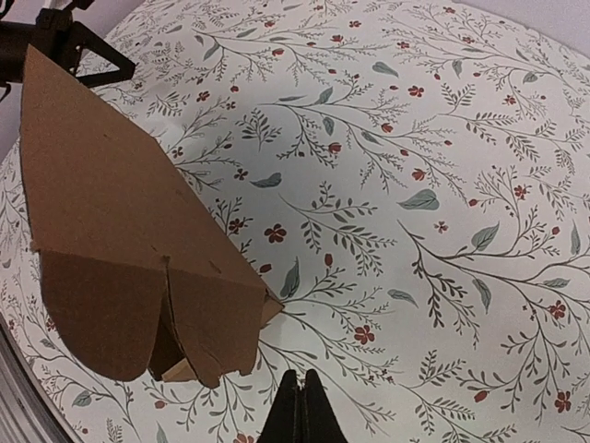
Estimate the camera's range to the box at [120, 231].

3.7 inches.

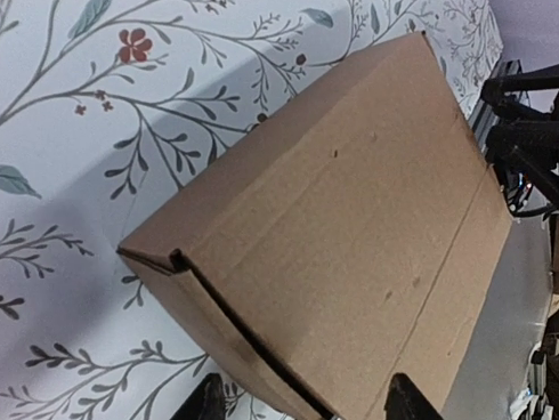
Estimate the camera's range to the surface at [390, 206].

5.9 inches.

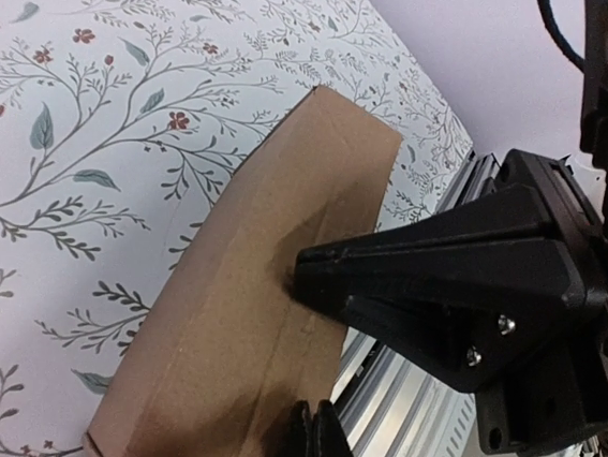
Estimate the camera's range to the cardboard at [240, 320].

3.9 inches.

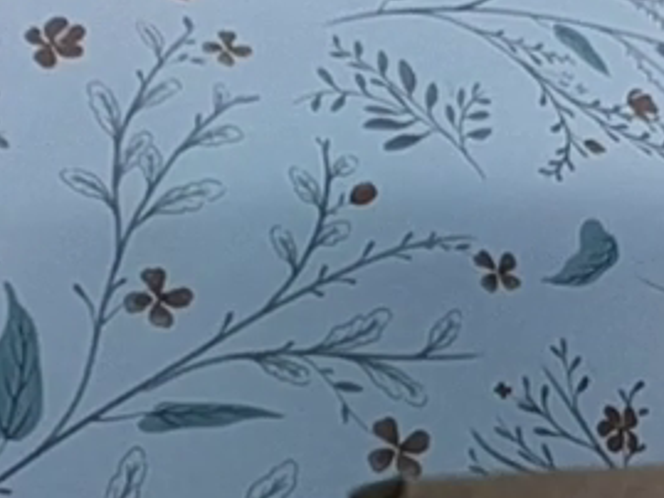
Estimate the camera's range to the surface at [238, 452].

6.7 inches.

